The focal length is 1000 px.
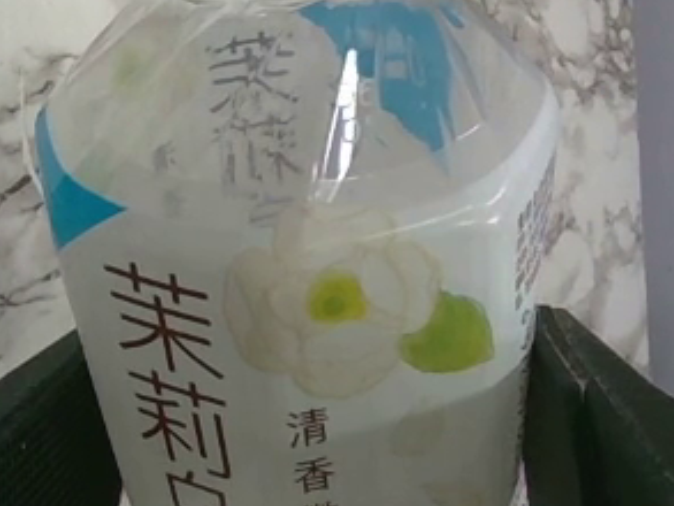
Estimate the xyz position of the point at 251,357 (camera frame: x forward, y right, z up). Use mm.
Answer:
(103, -9, -11)

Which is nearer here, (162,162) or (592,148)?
(162,162)

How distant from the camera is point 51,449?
0.108 m

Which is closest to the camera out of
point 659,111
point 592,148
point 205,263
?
point 205,263

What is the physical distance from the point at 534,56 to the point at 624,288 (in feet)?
0.767

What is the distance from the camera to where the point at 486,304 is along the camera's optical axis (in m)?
0.109

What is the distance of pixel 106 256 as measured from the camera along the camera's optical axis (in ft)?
0.336

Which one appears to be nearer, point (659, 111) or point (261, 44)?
point (261, 44)

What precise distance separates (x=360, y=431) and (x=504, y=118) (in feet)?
0.123

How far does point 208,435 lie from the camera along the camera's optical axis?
112mm

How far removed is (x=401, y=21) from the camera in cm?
10.5

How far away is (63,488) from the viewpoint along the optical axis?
113 mm

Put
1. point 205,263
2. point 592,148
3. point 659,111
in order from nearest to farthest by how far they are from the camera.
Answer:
point 205,263 < point 592,148 < point 659,111

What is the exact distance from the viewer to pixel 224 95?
100 mm

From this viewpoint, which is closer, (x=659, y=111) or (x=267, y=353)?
(x=267, y=353)

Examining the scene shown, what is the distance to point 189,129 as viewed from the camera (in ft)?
0.327

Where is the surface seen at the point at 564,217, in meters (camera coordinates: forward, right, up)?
(0.614, 0.142, 0.023)

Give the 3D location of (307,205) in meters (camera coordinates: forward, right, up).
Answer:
(0.097, -0.003, 0.005)

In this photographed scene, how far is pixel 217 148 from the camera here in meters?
0.099

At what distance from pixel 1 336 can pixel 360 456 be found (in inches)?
6.83

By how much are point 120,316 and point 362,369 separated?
0.085 ft
